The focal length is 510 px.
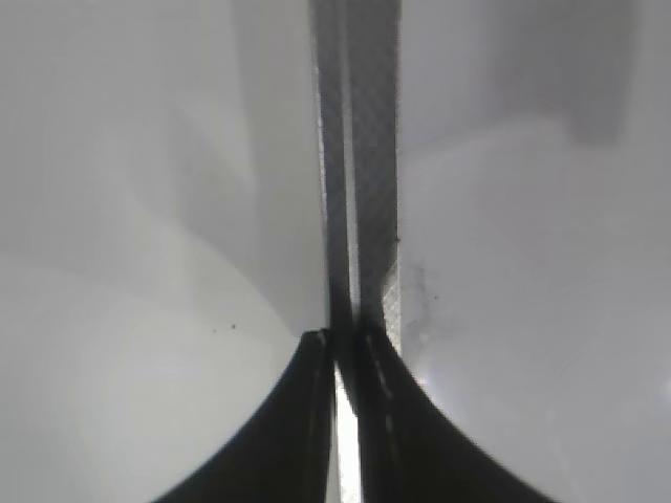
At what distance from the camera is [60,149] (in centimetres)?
15.6

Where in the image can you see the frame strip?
(362, 156)

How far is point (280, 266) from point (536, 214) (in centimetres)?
8.1

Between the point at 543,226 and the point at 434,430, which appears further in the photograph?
the point at 543,226

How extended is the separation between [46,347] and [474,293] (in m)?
0.146

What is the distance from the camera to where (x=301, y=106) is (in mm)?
149

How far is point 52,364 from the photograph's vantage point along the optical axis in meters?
0.181

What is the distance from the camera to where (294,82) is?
147 mm

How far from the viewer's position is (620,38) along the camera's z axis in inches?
5.63

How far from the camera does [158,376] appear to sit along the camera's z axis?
18.0cm

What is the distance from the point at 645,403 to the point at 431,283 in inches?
3.57

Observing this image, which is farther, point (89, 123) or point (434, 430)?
point (89, 123)

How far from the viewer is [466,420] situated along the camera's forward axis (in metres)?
0.184

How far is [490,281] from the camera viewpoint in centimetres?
16.7

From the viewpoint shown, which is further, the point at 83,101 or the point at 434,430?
the point at 83,101

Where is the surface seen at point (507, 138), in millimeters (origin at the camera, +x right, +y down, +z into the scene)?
(51, -28, 152)

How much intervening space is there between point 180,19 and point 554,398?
171 millimetres

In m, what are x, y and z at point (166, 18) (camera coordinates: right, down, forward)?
(-0.046, -0.059, 0.142)
